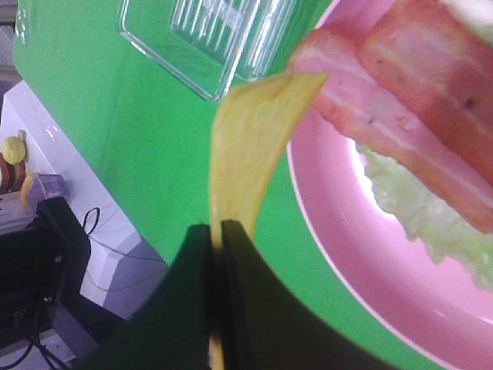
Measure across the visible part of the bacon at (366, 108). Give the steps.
Actual size ~ 13.1 cm
Opposite edges: (302, 42), (485, 232)
Apparent size = sqrt((485 - 302)**2 + (232 - 42)**2) = 264 px
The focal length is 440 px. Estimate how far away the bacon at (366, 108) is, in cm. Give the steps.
Distance = focal length * actual size / apparent size = 440 * 13.1 / 264 = 21.8 cm
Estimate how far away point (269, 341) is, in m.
0.07
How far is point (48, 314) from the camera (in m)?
0.56
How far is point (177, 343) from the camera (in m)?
0.07
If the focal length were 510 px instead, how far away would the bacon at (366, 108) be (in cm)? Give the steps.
Distance = focal length * actual size / apparent size = 510 * 13.1 / 264 = 25.3 cm
